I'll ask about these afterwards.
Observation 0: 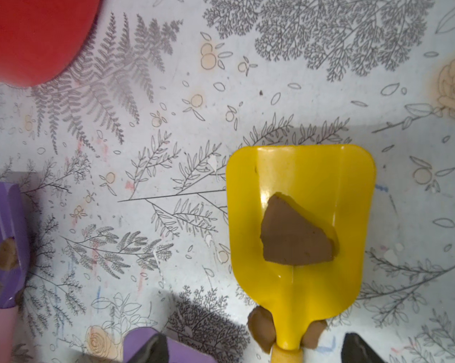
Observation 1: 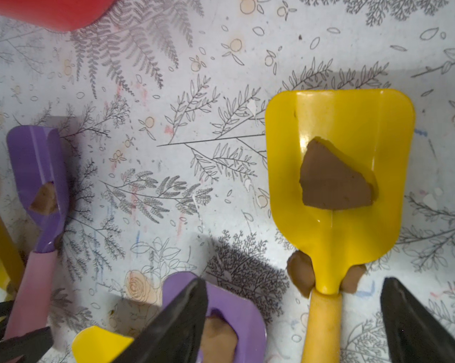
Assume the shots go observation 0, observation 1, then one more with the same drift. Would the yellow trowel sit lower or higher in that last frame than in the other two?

Higher

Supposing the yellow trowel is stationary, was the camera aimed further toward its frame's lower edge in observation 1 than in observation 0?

Yes

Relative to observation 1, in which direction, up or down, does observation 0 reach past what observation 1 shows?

Up

